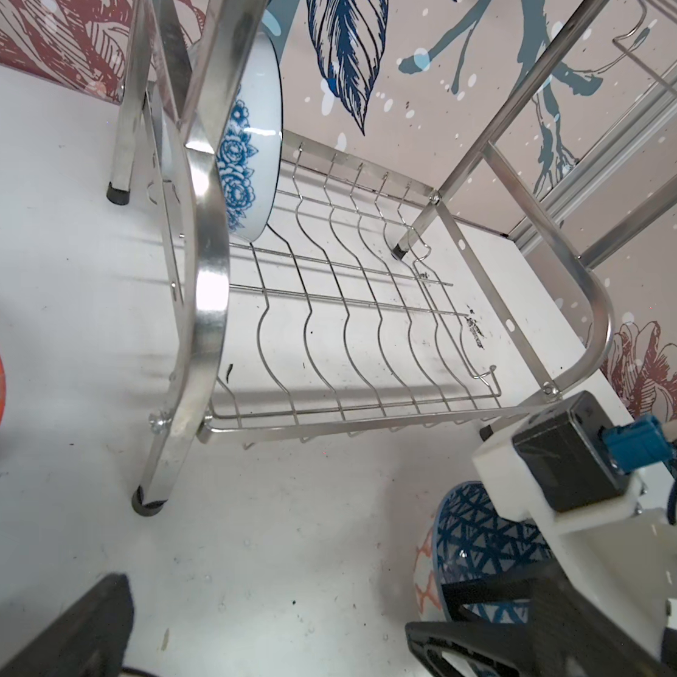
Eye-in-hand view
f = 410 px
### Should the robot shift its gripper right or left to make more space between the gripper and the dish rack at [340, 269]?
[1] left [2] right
[1] left

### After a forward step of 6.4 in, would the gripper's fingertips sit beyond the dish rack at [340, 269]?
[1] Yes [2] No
[2] No

